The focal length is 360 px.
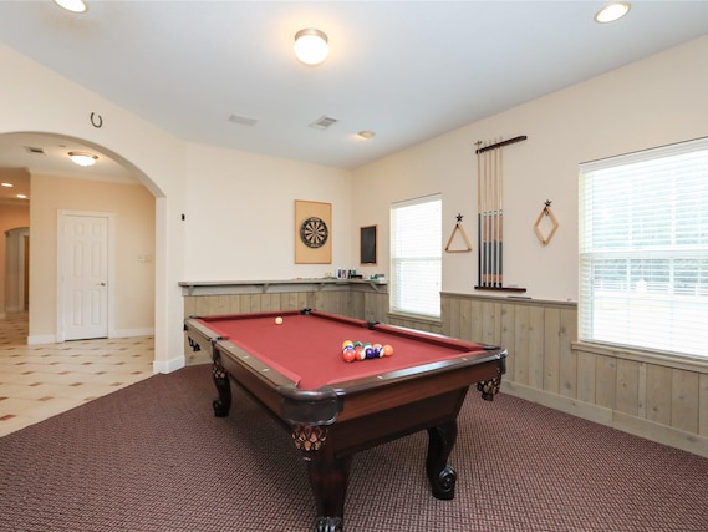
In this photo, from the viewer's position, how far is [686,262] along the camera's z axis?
2.50 metres

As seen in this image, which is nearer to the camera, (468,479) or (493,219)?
(468,479)

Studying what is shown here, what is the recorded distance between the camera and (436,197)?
4.27m

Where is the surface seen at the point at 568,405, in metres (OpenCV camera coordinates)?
(1.79, 1.17, 3.06)

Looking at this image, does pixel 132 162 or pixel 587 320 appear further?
pixel 132 162

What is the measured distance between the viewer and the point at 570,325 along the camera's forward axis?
3.05 m

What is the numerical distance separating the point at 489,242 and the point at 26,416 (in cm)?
433

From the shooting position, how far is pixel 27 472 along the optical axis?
6.74 feet

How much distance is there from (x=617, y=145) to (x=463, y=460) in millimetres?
2544

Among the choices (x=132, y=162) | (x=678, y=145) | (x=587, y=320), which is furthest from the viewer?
(x=132, y=162)

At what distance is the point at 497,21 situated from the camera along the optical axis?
221cm

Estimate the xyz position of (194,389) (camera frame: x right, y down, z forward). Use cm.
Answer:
(-158, 122, 353)

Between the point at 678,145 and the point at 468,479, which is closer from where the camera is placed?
the point at 468,479

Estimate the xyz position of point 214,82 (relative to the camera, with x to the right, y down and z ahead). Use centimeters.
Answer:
(-115, -150, 292)

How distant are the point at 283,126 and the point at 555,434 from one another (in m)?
3.72

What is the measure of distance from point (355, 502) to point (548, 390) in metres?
2.19

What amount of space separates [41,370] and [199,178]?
9.48 feet

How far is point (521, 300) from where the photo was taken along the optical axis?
11.1ft

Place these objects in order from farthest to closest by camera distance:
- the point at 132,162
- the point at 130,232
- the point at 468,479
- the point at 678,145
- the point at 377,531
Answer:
the point at 130,232, the point at 132,162, the point at 678,145, the point at 468,479, the point at 377,531

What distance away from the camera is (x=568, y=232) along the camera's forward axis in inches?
121

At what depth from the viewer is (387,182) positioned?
4.95m

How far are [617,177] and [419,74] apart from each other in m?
1.72

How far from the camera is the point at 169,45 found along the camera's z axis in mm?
2412
